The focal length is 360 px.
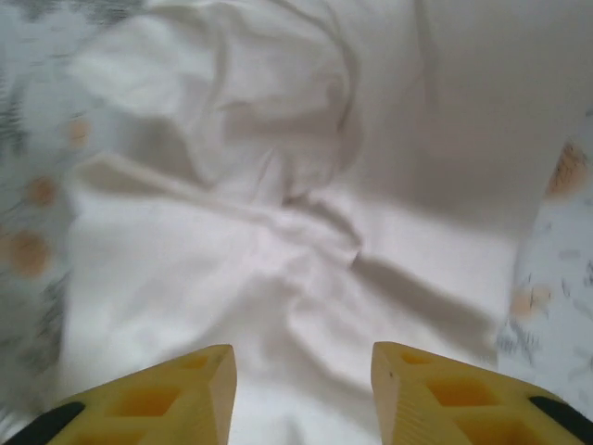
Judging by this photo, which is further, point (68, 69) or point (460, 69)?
point (68, 69)

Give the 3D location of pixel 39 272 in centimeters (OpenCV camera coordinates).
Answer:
(-15.8, 3.0, 21.8)

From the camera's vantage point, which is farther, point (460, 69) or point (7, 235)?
point (7, 235)

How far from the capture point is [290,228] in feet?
0.618

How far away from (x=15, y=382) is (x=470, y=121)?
30.3cm

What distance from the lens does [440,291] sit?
181mm

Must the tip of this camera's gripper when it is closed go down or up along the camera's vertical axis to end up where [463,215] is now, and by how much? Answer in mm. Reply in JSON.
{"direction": "up", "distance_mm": 39}

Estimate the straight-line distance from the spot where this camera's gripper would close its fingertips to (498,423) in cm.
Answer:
4.7

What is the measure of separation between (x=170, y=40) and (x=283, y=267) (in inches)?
5.56

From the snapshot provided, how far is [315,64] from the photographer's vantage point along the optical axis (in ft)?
0.619

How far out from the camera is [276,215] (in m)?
0.187

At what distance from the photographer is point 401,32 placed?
0.182 m

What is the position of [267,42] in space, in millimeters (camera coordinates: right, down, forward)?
(-17, -96, 193)

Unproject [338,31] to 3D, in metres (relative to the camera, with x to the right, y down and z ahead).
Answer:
(0.020, -0.099, 0.187)

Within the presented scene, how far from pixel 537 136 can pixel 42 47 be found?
11.00 inches

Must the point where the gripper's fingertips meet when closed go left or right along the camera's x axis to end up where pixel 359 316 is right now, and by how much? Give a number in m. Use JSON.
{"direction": "right", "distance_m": 0.030}

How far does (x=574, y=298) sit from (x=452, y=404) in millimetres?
142

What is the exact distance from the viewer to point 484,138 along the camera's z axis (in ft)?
0.579

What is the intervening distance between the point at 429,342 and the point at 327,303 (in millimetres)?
54

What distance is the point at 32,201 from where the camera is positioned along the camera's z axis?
0.217 metres

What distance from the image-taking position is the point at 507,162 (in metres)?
0.175

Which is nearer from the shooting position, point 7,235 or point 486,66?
point 486,66

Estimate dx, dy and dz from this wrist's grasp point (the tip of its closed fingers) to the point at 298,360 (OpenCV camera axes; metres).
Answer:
(-0.001, 0.034, 0.088)

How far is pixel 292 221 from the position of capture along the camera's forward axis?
0.619 feet
